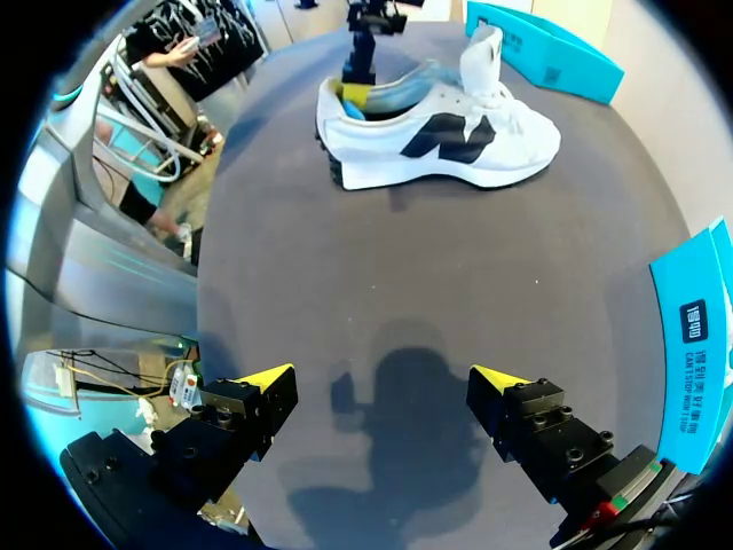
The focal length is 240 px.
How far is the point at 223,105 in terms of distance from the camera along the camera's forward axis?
1.922 feet

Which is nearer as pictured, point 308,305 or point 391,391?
point 391,391

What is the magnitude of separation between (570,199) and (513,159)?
0.104 metres

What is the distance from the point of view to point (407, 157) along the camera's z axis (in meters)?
0.223

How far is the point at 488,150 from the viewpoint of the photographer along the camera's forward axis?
0.678ft

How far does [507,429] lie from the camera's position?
6.7cm

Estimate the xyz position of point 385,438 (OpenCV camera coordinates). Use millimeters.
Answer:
(3, 146, 192)

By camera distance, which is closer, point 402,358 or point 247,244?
point 402,358

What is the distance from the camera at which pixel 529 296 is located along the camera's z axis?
209 mm

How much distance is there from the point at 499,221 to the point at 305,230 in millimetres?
214

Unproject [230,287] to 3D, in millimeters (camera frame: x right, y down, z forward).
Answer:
(-184, 6, 251)

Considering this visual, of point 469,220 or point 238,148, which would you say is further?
point 238,148

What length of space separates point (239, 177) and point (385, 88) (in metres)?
0.250

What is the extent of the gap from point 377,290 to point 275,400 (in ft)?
0.515

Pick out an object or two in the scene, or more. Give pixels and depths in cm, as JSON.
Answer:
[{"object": "dark side logo", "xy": [441, 138], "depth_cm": 19.7}, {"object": "blue insole", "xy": [354, 112], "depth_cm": 18.5}]

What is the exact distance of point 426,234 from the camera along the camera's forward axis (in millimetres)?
237

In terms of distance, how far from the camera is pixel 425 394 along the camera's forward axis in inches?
7.83

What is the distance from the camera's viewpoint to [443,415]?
0.192 m
